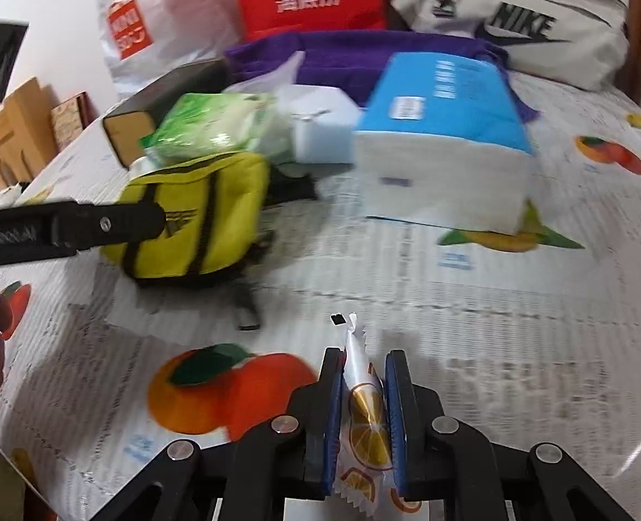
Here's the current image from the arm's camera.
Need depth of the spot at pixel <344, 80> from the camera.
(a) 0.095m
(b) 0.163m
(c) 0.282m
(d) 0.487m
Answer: (c)
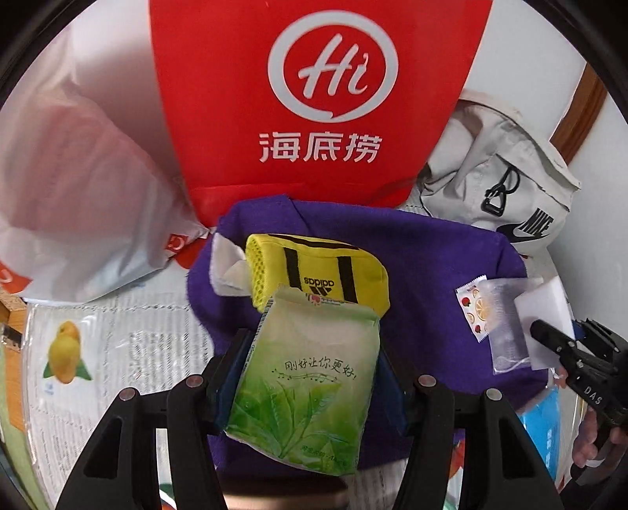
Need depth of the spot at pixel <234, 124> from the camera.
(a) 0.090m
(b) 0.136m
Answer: (b)
